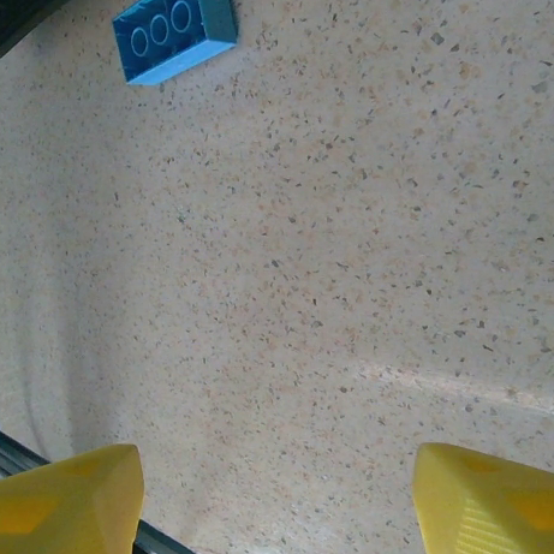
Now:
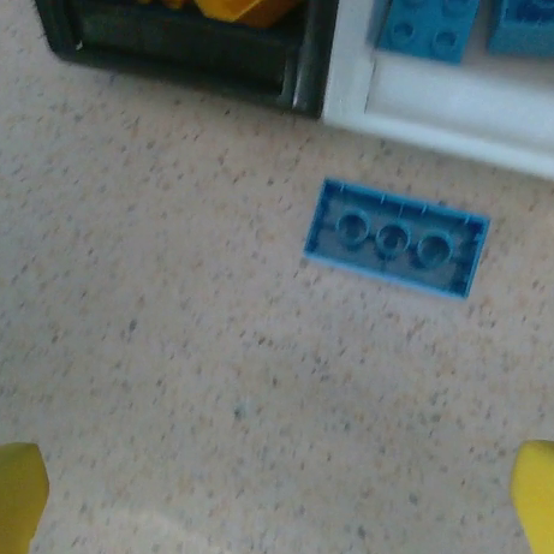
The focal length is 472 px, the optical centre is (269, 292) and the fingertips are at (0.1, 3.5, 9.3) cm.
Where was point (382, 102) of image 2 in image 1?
out of view
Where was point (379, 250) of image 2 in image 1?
[160, 45]
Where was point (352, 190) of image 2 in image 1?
[126, 16]
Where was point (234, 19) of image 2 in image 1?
out of view
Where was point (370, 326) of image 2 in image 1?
[211, 105]
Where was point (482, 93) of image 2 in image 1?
out of view
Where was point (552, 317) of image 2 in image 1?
[310, 2]
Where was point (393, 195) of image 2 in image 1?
out of view
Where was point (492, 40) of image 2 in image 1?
out of view
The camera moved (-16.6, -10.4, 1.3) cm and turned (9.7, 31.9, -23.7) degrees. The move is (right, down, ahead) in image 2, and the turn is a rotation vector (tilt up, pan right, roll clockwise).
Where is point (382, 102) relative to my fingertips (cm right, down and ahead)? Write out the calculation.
In image 1: out of view, so can't triangulate
Estimated depth ≈ 16.5 cm
Right of the camera = (x - centre x) × depth / focal length = (382 - 269) × 16.5 / 472 = 4.0 cm
Down from the camera = (y - centre y) × depth / focal length = (102 - 292) × 16.5 / 472 = -6.6 cm
Offset = (right, down, depth) - fingertips = (4.0, -6.6, 16.5) - (0.1, 3.5, 9.3) = (3.9, -10.1, 7.2) cm
Between the fingers? no
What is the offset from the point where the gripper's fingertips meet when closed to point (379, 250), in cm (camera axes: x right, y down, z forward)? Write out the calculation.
In image 1: (160, 45)
Lens distortion: small
With the camera's turn undone = (160, 45) rotated by (-9.7, -31.9, 23.7) degrees = (-29, 5)
Disparity in x = -29 - 379 = -408 px
Pixels from centre = -29 - 269 = -298 px
Depth = (focal length × move right - pixels from centre × move ahead) / disparity = (472 × (-16.6) - (-298) × 1.3) / (-408) = (-7835.2 - (-387.4)) / (-408) = -7447.8 / (-408) = 18.3 cm
Right of the camera = (x - centre x) × depth / focal length = (379 - 269) × 18.3 / 472 = 4.3 cm
Down from the camera = (y - centre y) × depth / focal length = (250 - 292) × 18.3 / 472 = -1.6 cm
Offset = (right, down, depth) - fingertips = (4.3, -1.6, 18.3) - (0.1, 3.5, 9.3) = (4.2, -5.1, 9.0) cm
Between the fingers? no
